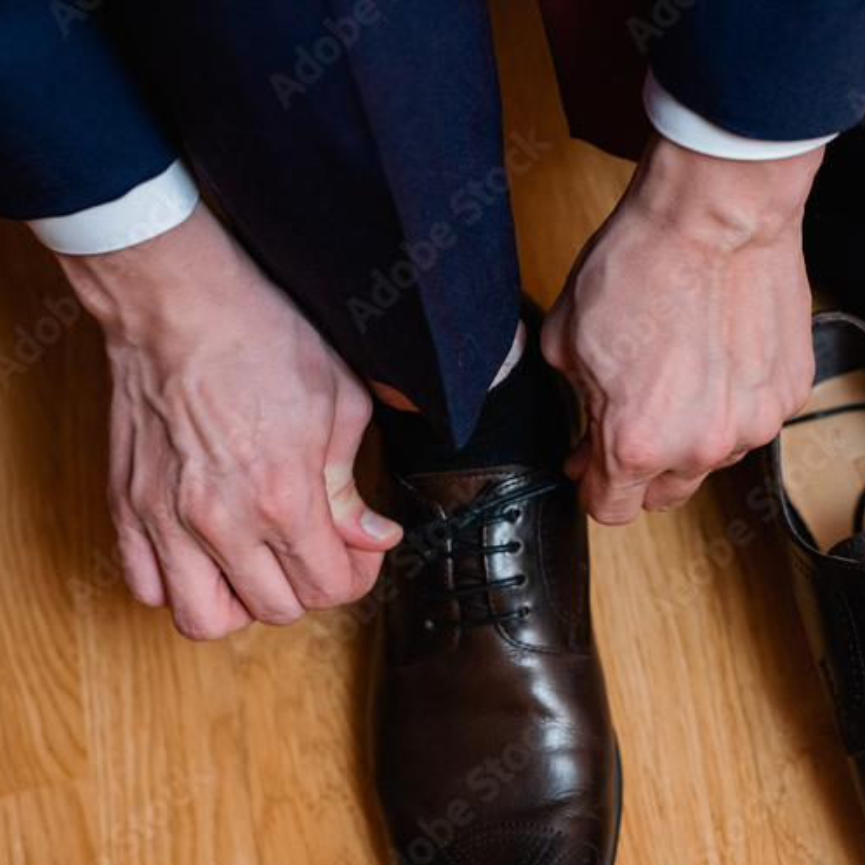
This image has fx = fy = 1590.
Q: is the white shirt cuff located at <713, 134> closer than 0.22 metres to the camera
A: No.
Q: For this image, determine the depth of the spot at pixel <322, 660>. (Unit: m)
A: About 0.766 metres.
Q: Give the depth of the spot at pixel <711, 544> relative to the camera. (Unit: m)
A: About 0.769 metres.
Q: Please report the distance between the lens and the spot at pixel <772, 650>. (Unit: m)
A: About 0.750 metres.
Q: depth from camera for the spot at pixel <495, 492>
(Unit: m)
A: About 0.690 metres.
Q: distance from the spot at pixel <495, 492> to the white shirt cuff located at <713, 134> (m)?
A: About 0.207 metres.
